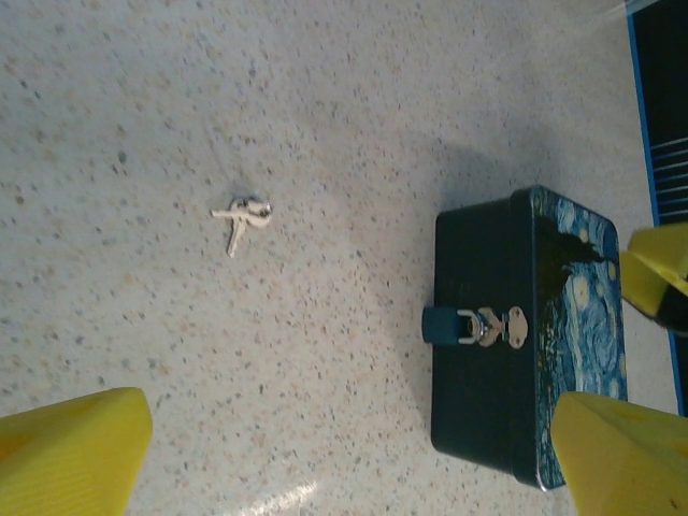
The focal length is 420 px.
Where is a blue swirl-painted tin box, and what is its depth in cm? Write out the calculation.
Position in the image: (505, 356)
Endpoints: (527, 483), (533, 186)
Size in pixels = √((533 − 527)² + (483 − 186)²) = 297 px
Physical size ≈ 16.7 cm
Distance from the camera = focal length × physical size ÷ size in pixels = 420 × 16.7 ÷ 297 = 23.6 cm
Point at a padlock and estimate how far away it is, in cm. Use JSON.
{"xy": [470, 327], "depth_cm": 26.4}
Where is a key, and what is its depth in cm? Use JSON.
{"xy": [244, 215], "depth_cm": 21.1}
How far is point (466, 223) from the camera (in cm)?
28.1
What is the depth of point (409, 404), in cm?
26.9
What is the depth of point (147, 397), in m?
0.18
